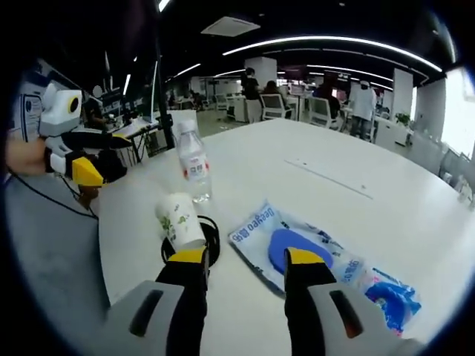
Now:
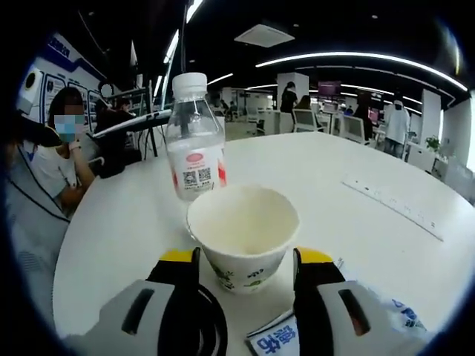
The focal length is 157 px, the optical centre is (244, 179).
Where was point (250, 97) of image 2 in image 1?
[219, 84]
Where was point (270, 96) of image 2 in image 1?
[239, 81]
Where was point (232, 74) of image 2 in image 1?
[200, 64]
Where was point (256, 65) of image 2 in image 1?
[223, 53]
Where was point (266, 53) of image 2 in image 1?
[233, 42]
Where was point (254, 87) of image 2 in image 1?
[223, 73]
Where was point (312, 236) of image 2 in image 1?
[259, 193]
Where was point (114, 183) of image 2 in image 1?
[123, 185]
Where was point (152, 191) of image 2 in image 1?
[158, 183]
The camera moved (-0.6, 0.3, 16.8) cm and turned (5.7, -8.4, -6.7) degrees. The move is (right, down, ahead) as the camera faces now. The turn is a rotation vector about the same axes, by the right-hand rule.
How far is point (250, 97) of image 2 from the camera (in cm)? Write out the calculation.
Same point in image 1: (219, 84)
Lens distortion: too large to triangulate
Estimated depth ≈ 487.1 cm
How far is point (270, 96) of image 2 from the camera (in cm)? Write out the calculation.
Same point in image 1: (239, 81)
Lens distortion: too large to triangulate
Estimated depth ≈ 487.4 cm
